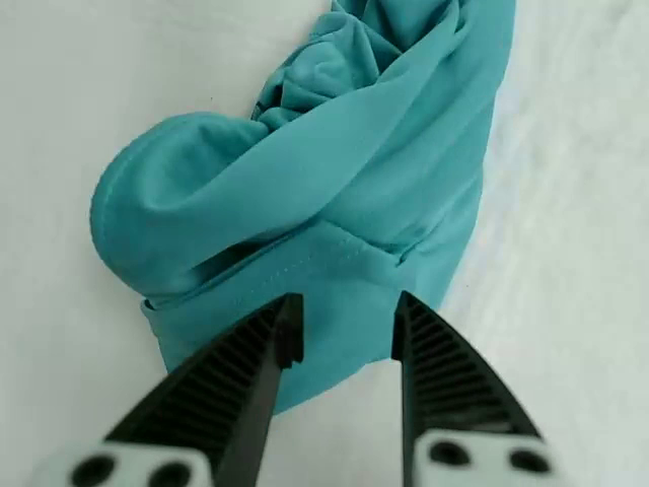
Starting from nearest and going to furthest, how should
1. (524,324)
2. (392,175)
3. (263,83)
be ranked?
(392,175)
(524,324)
(263,83)

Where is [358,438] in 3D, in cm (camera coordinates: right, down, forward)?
(1.5, 8.4, 19.7)

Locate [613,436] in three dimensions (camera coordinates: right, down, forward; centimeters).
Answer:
(11.0, 7.4, 17.4)

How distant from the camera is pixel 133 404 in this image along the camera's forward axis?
22.5 cm

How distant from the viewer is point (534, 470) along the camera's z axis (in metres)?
0.074

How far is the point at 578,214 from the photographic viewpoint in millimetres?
183

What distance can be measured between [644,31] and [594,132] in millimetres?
45

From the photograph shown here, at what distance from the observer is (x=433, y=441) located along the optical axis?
0.250ft

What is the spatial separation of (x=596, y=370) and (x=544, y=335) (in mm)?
23

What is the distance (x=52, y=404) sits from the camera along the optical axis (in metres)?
0.234

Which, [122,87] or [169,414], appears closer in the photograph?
[169,414]

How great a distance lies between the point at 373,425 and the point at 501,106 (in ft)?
0.477

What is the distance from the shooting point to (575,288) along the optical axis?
0.595 feet

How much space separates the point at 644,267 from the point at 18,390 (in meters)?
0.297

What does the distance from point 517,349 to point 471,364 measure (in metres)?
0.098

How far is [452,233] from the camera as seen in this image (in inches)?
6.86

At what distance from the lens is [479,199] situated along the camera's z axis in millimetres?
184

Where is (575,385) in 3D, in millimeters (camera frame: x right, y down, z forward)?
(98, 55, 179)

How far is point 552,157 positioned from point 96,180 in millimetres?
216

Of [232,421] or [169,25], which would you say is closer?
[232,421]

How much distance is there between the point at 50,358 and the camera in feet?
0.776

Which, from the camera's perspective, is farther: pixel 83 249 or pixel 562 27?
pixel 83 249

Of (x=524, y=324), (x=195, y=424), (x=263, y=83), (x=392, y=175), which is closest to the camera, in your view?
(x=195, y=424)
